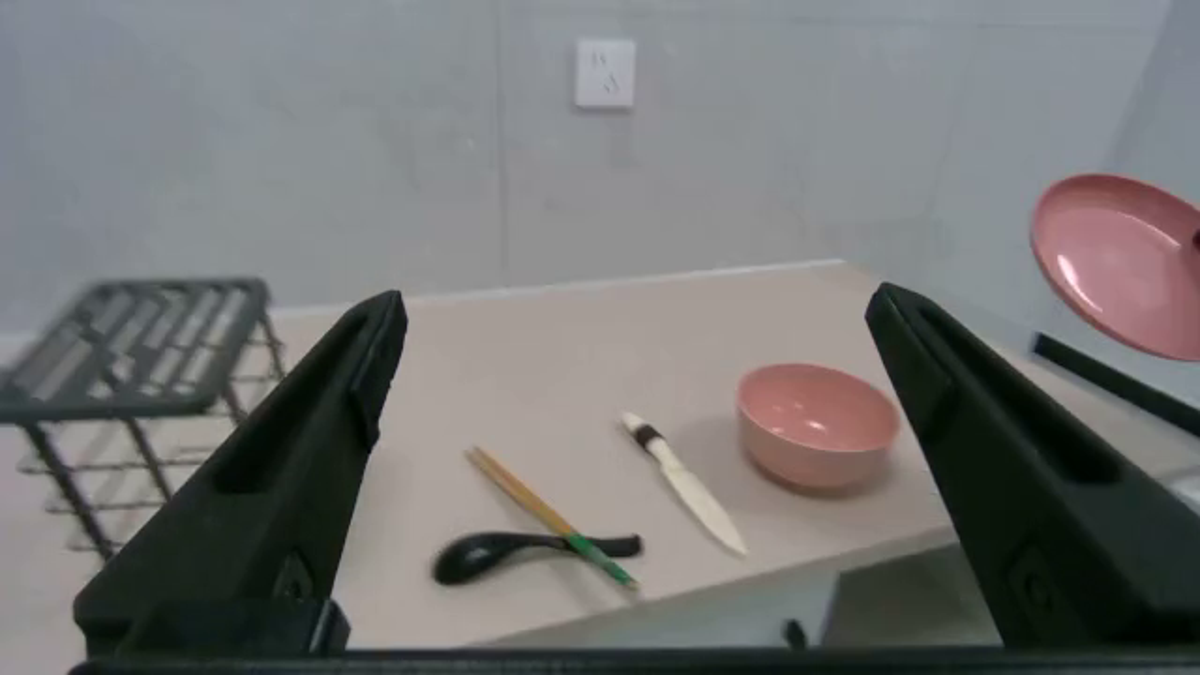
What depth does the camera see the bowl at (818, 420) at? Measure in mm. ~631 millimetres
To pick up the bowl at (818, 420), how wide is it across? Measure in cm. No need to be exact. ~14 centimetres
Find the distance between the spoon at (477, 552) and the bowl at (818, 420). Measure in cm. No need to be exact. ~37 centimetres
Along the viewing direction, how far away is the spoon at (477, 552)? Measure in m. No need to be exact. ~0.47 metres
